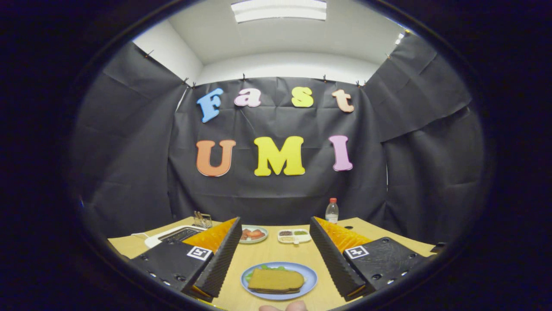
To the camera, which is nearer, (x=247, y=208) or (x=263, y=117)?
(x=247, y=208)

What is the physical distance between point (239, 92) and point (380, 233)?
1.52 m

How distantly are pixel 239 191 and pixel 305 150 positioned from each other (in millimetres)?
584

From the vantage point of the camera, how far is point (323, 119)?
3.413 feet

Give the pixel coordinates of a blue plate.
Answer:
(311, 280)

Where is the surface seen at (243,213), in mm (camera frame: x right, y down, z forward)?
(-256, 445, 877)

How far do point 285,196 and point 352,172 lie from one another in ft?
1.82

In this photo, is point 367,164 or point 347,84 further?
point 347,84

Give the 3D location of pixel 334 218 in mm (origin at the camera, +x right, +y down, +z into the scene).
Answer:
(259, 329, 560)

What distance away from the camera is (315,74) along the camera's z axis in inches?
44.70

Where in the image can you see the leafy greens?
(266, 267)

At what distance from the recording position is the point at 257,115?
40.68 inches

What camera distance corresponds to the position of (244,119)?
3.383 ft

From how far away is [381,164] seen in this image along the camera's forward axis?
908 mm

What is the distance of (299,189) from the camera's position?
3.047ft

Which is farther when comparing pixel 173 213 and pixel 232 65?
pixel 232 65

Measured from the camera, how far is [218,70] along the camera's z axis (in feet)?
4.24

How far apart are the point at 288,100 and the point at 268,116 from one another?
0.24 meters

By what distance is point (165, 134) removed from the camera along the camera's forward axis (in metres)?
0.81

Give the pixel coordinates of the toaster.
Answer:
(179, 235)
